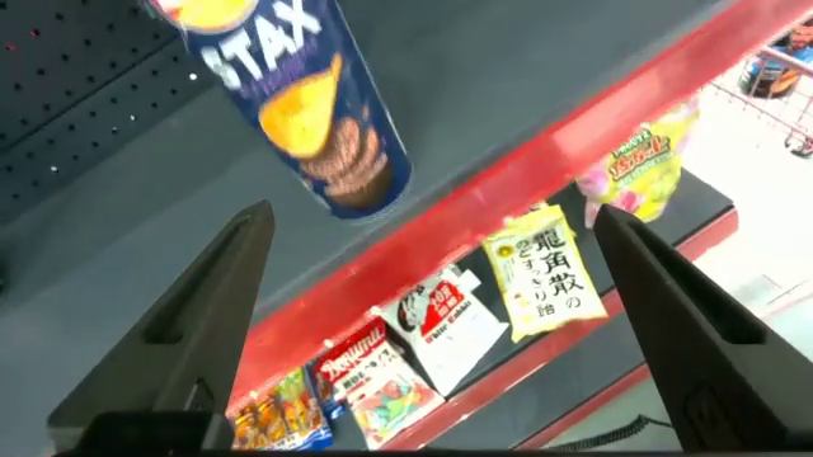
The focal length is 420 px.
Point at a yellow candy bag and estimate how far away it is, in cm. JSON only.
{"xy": [531, 251], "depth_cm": 64.5}
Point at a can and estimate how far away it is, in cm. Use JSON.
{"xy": [277, 48], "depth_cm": 17.4}
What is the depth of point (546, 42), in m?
0.292
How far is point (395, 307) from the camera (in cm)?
64.8
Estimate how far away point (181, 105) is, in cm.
45.2
